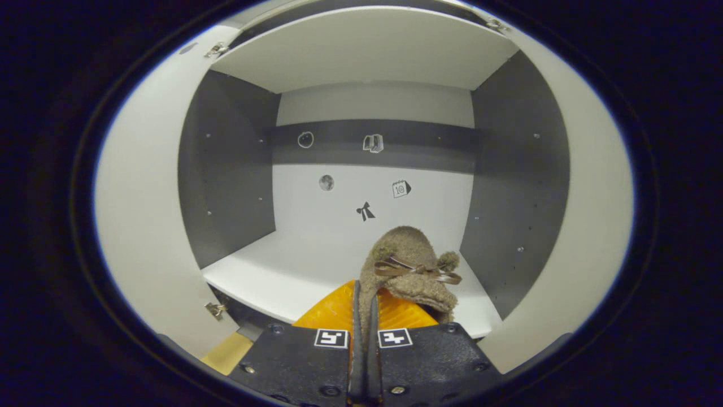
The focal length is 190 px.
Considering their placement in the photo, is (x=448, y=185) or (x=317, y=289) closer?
(x=317, y=289)

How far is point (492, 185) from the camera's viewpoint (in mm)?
247

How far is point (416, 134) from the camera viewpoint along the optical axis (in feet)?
1.106

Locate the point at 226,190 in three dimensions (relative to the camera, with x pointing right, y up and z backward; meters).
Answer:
(-0.267, 0.038, -0.278)

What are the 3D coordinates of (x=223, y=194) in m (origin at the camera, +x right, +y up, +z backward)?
(-0.268, 0.029, -0.272)

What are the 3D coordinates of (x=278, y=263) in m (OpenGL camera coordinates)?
(-0.161, -0.121, -0.304)

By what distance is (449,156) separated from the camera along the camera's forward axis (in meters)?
0.333

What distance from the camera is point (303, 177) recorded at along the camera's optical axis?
412mm

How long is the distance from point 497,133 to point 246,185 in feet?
1.643

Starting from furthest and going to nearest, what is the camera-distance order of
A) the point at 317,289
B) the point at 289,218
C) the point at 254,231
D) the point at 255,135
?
the point at 289,218 → the point at 254,231 → the point at 255,135 → the point at 317,289

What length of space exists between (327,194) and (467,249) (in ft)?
1.131

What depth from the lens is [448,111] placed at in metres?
0.305

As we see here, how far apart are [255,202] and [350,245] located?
0.857ft

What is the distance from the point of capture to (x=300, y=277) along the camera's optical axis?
0.271 m

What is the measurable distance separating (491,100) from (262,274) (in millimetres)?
530

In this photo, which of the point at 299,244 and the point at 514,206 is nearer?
the point at 514,206

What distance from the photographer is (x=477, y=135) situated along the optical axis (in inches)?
11.61

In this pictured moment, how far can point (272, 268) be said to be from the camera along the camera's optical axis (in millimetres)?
283

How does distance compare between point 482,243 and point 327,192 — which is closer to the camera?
point 482,243

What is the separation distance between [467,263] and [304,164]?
44.7 centimetres

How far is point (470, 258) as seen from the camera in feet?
1.017

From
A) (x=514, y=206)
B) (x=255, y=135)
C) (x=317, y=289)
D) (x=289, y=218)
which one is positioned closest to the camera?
(x=514, y=206)

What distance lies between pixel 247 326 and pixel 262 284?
0.746 feet
